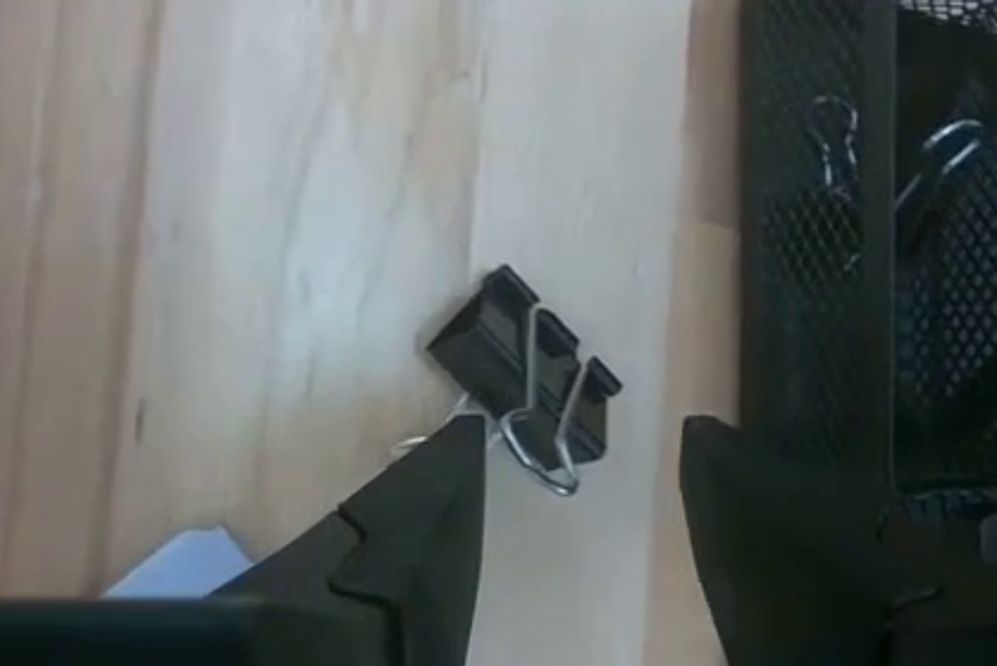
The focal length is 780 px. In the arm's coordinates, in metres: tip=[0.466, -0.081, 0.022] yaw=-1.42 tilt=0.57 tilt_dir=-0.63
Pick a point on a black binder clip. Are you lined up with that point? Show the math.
Black binder clip: pixel (506, 349)
Spot straight below the gripper: (516, 422)
Error right in the image ≈ -0.002 m
Error up in the image ≈ 0.012 m
Image right, in the arm's axes = (cos(yaw), sin(yaw)) = (cos(-1.42), sin(-1.42)) = (0.150, -0.989)
Image up, in the arm's axes = (-sin(yaw), cos(yaw)) = (0.989, 0.150)
Move = error right × image right + error up × image up = -0.002 × (0.150, -0.989) + 0.012 × (0.989, 0.150) = (0.012, 0.004) m
New position = tip + move = (0.466, -0.081) + (0.012, 0.004) = (0.478, -0.077) m
Distance to move = √(0.012² + 0.004²) = 0.013 m
Lined up (within 0.02 m)? 0.013 < 0.02, so yes
